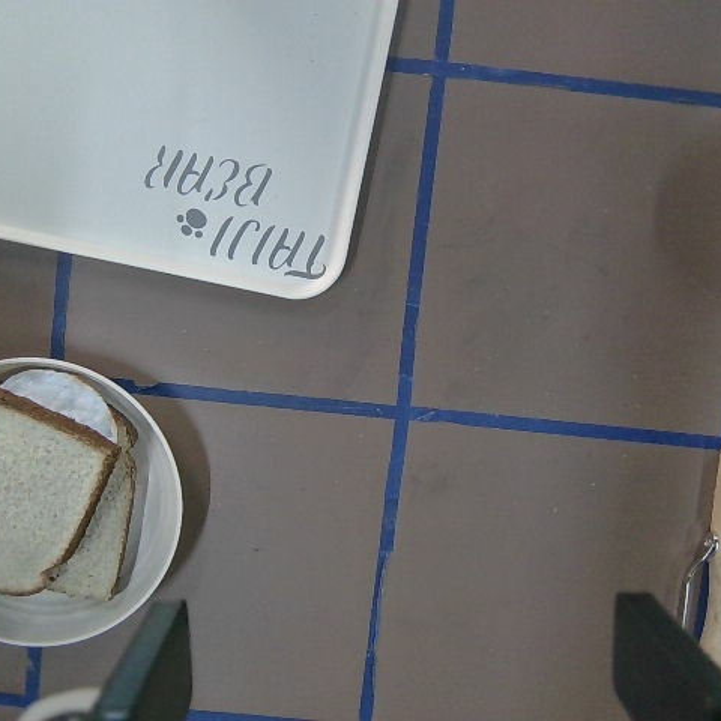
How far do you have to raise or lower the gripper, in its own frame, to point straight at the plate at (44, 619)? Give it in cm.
down by 16.2
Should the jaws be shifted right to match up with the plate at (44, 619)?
No.
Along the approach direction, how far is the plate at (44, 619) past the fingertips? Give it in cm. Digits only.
31.6
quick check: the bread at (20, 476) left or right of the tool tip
left
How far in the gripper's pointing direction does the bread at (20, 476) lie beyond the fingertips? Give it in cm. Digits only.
28.6
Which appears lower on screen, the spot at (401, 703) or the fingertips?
The spot at (401, 703).
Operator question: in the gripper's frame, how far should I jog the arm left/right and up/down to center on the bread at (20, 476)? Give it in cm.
left by 22.3; down by 5.0
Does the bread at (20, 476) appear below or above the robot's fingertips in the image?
Above.
